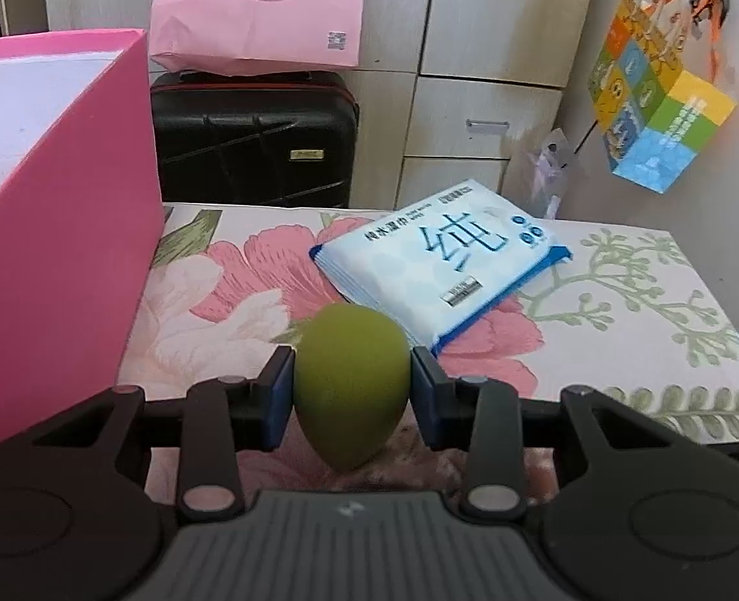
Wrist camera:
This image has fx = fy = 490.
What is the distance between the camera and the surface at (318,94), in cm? approx. 67.3 cm
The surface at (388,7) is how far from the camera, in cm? approx. 73.7 cm
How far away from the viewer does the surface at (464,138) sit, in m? approx. 0.975 m
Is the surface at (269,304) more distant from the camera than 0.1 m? yes
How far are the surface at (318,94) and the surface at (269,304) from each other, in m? approx. 0.547 m
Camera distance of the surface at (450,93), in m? approx. 0.889 m
